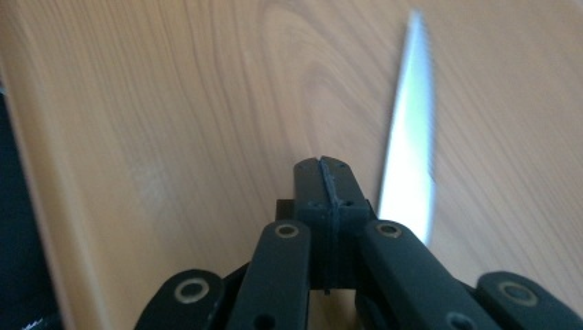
Prompt: How far into the scene is the slim steel knife at (411, 131), counting from the camera? [millimetres] Answer in a sentence.
Response: The distance from the camera to the slim steel knife at (411, 131) is 128 mm.

Prompt: From where this photo was taken, how far away is the point at (187, 81)? [millimetres] Answer in a sentence.
Response: The camera's distance to the point at (187, 81) comes out to 149 mm.

Prompt: Give me the depth of the point at (165, 260). [millimetres] Answer in a sentence.
Response: The range from the camera to the point at (165, 260) is 139 mm.

